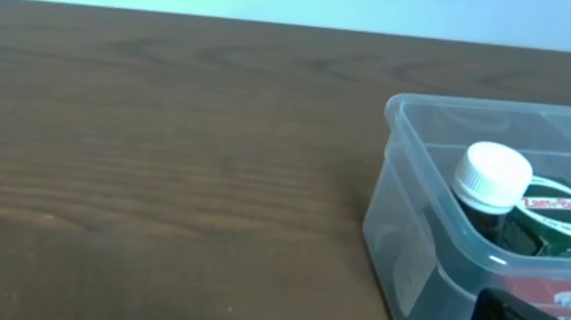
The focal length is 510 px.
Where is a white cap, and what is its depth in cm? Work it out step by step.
Pixel: (492, 176)
Edge pixels: (476, 209), (507, 148)
Apparent span = sqrt((507 - 476)^2 + (209 - 148)^2) = 68 px
Real span ≈ 3.2 cm
Depth = focal length * real span / apparent span = 510 * 3.2 / 68 = 24.0 cm
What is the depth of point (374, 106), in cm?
48.7
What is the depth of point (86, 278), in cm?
28.9
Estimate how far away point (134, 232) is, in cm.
32.2
